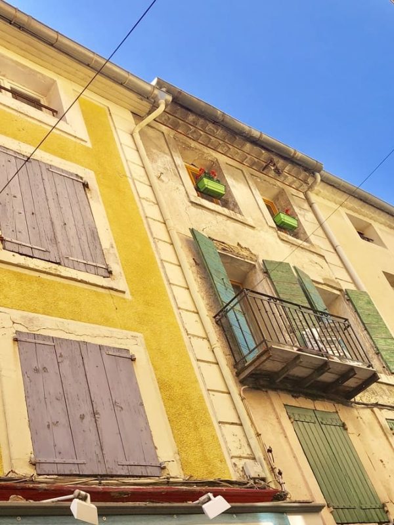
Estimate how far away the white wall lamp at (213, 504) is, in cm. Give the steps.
Edge pixels: (203, 495), (222, 513)
True size: about 21.0 cm
Apparent size = sqrt((222 - 203)^2 + (513 - 495)^2) = 26 px
Focal length: about 590 px
Distance = focal length * true size / apparent size = 590 * 21.0 / 26 = 476.5 cm
